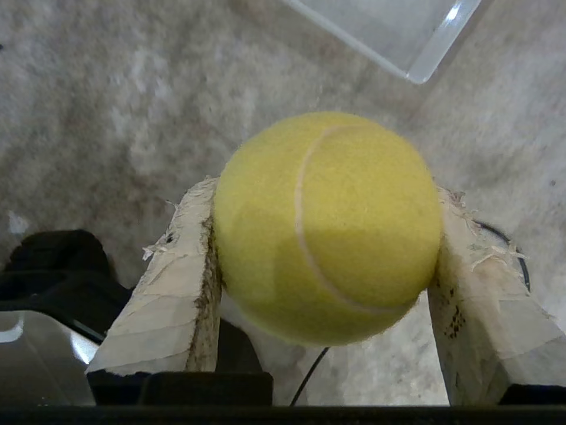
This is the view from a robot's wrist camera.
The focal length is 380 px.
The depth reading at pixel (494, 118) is 47.6 cm.
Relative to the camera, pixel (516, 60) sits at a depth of 45.7 cm.
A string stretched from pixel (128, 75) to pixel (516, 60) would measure 48.5 cm.
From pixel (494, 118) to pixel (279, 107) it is 27.4 cm.
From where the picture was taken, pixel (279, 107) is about 48.8 cm away.
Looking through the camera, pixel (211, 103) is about 49.2 cm away.
